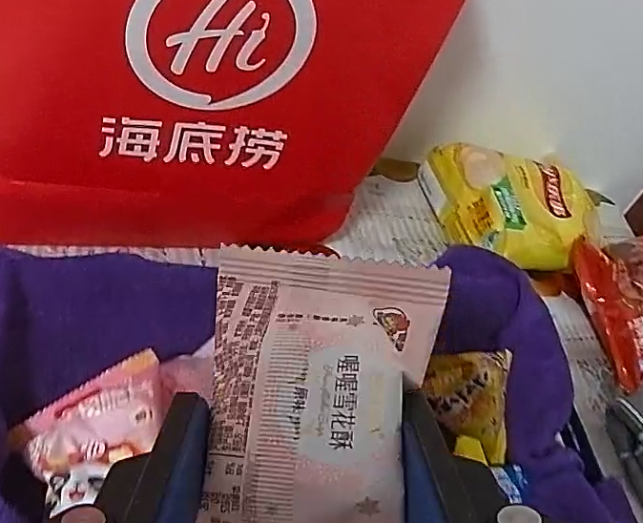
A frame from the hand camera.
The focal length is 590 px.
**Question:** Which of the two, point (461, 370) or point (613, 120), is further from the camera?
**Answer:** point (613, 120)

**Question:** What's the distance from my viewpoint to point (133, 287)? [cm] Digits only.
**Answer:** 29.1

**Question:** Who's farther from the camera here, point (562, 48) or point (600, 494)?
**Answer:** point (562, 48)

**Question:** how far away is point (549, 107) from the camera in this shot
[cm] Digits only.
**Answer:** 50.6

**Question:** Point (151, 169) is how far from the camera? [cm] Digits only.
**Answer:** 29.6

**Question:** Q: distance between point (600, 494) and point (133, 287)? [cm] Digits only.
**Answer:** 28.9

